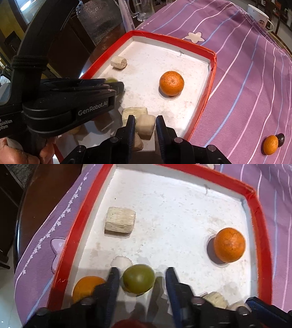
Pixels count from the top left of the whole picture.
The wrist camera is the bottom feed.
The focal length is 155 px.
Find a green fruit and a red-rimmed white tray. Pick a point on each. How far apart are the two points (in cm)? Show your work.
Green fruit: pixel (138, 278), depth ≈ 11.9 cm
Red-rimmed white tray: pixel (83, 218), depth ≈ 13.8 cm
Gap across the image ≈ 7.3 cm
Depth gap = 13.8 - 11.9 = 1.9 cm
Straight-line distance = √(gap across the image² + depth gap²) = √(7.3² + 1.9²) = 7.5 cm
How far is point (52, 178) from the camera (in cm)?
22.3
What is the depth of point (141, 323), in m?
0.11
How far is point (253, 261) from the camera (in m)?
0.15
